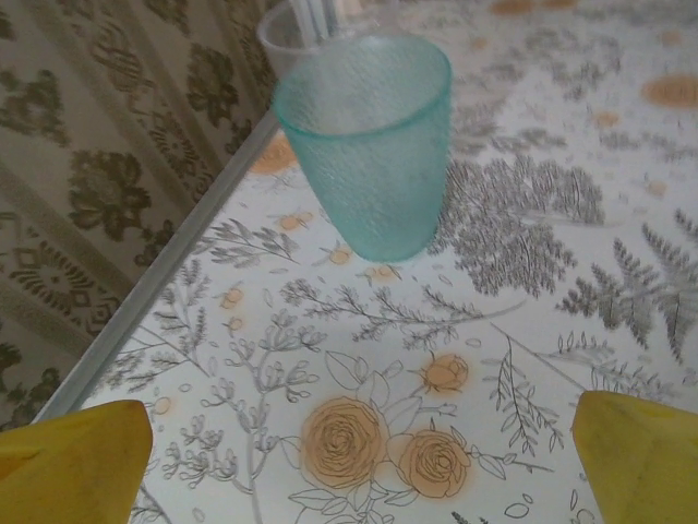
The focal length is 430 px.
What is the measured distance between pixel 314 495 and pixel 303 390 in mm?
47

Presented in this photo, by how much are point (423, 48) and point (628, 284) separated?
0.489 ft

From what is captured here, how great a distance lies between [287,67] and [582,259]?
0.192 metres

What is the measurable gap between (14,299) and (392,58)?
0.269 meters

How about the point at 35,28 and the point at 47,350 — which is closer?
the point at 35,28

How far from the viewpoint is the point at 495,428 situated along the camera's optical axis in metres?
0.179

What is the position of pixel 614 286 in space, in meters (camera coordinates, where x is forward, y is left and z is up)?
(0.207, -0.128, -0.012)

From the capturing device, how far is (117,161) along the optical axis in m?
0.313

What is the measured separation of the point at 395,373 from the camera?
203mm

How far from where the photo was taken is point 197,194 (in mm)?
390

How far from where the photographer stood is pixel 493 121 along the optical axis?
299mm

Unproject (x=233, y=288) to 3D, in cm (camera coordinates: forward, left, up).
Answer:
(25.6, 7.2, -1.6)

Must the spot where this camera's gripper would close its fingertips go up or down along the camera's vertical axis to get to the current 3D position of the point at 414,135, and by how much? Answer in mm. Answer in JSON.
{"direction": "up", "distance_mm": 84}

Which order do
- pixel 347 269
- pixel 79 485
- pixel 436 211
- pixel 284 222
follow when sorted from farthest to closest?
pixel 284 222 > pixel 347 269 > pixel 436 211 > pixel 79 485

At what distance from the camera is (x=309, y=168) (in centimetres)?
18.8

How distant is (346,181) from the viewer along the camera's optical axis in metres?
0.181

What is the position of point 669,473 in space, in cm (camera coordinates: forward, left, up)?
(6.7, -5.0, -3.4)

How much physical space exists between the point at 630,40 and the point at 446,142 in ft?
0.816

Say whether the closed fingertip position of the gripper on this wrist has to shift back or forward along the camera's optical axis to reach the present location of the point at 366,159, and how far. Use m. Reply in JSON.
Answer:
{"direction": "forward", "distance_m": 0.077}

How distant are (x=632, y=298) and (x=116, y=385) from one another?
26.9 cm

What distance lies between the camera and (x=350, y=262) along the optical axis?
25.0 centimetres

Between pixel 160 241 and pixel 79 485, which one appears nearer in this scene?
pixel 79 485

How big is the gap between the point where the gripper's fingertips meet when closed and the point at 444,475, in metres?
0.101

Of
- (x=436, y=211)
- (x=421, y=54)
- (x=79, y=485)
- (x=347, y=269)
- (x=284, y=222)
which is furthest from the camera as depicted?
(x=284, y=222)

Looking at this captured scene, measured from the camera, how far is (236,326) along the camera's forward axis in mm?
238

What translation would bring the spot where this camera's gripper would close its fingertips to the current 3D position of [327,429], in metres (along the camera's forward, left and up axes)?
(0.100, 0.013, -0.042)

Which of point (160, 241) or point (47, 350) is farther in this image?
point (160, 241)
